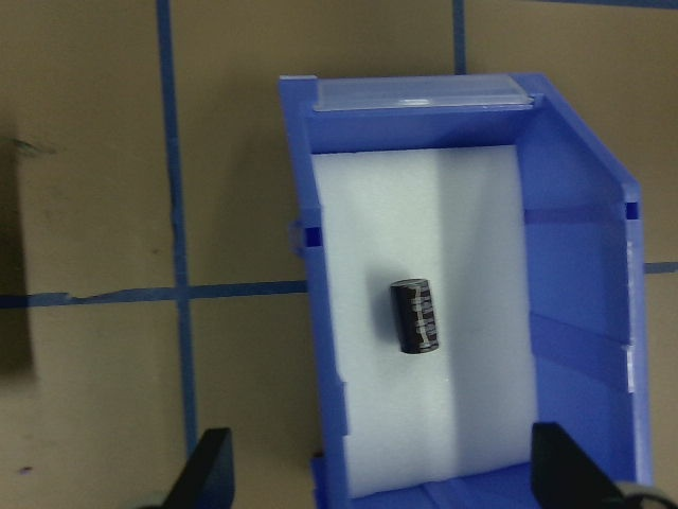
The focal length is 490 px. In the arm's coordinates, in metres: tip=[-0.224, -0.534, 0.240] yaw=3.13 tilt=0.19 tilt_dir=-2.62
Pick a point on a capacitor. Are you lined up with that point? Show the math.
Capacitor: at (410, 294)
Going straight down, the gripper lands at: (328, 356)
Gap right in the picture ≈ 0.074 m
Gap up in the picture ≈ 0.028 m
Picture right, in the arm's axes = (cos(yaw), sin(yaw)) = (cos(3.13), sin(3.13)) = (-1.000, 0.012)
Picture up, in the arm's axes = (-sin(yaw), cos(yaw)) = (-0.012, -1.000)
Move = gap right * picture right + gap up * picture up = 0.074 * (-1.000, 0.012) + 0.028 * (-0.012, -1.000) = (-0.074, -0.027) m
Target = tip + move = (-0.224, -0.534) + (-0.074, -0.027) = (-0.298, -0.561) m
Distance to move = sqrt((-0.074)^2 + (-0.027)^2) = 0.079 m
Lined up (within 0.02 m)? 0.079 >= 0.02, so no
